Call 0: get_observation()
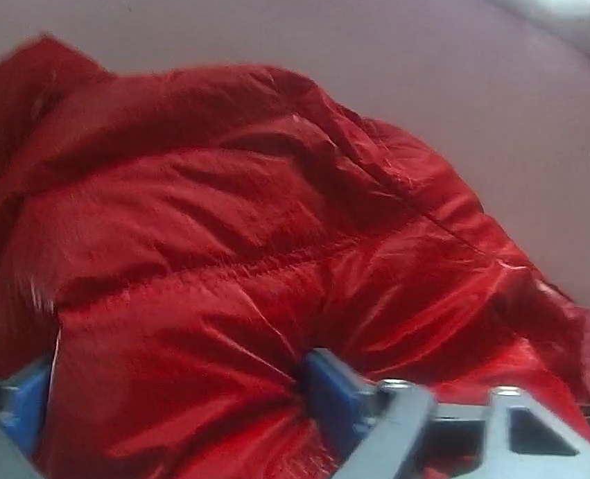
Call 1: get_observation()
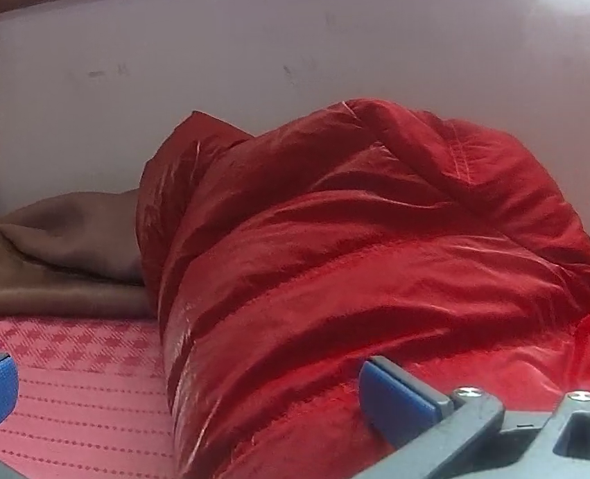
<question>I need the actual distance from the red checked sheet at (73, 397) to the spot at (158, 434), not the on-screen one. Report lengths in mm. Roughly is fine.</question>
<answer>80 millimeters</answer>
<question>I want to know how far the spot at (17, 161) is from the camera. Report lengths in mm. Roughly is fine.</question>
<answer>625 millimeters</answer>
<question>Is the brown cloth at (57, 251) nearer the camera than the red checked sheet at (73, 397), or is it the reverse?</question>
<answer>the red checked sheet</answer>
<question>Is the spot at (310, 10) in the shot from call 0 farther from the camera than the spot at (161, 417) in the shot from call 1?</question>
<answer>yes</answer>
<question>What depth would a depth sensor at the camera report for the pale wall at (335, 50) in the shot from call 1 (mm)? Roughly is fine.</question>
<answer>544 millimeters</answer>
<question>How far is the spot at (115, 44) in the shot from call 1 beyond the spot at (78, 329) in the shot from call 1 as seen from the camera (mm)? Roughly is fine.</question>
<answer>126 millimeters</answer>
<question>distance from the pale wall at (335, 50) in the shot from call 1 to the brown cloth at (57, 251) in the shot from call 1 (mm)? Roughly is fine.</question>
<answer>370 millimeters</answer>
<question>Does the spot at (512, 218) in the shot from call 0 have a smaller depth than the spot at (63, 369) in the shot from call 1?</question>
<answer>no</answer>
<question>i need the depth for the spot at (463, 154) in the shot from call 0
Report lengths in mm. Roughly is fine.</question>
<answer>572 millimeters</answer>
